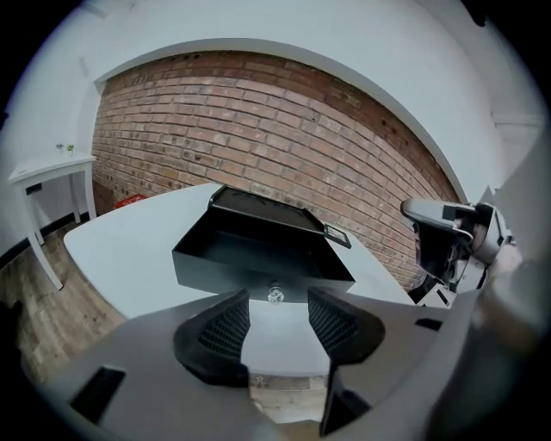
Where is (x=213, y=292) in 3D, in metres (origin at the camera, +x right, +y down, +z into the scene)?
(-0.083, 0.092, 0.148)

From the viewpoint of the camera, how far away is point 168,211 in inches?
9.99

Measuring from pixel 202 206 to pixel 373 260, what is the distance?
616 mm

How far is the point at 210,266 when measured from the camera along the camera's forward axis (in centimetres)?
12.4

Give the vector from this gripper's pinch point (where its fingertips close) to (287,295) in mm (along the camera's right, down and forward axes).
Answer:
(6, 44, 49)

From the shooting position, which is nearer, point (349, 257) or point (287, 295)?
point (287, 295)

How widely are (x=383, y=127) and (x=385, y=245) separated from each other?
70.2cm

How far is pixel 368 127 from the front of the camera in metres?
0.473

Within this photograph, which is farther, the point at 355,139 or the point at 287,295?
the point at 355,139

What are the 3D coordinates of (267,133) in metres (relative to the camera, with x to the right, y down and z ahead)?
(-0.046, -0.397, 0.511)

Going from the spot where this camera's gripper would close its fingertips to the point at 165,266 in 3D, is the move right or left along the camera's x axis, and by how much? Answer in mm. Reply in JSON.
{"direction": "left", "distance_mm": 164}

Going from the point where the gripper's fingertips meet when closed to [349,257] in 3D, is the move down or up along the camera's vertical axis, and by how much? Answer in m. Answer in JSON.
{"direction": "down", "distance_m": 0.062}

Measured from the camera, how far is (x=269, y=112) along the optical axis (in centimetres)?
47.5

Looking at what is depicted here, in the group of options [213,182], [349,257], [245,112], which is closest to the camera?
[349,257]

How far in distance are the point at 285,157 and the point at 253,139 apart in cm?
16.7

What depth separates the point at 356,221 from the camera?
651 millimetres

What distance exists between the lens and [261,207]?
11.22 inches

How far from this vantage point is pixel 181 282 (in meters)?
0.130

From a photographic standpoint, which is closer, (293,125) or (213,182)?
(293,125)

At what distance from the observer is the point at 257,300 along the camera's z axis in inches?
6.21

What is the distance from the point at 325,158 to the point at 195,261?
622 mm

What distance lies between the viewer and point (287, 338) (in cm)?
12.1

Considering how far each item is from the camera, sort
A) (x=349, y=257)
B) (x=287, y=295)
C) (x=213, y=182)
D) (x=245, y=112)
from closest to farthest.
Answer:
(x=287, y=295) → (x=349, y=257) → (x=245, y=112) → (x=213, y=182)

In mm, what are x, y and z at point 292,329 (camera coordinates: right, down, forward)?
(18, 134, 134)

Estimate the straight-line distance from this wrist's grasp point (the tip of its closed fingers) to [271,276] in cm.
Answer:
3.3

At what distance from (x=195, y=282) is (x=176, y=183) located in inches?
28.10
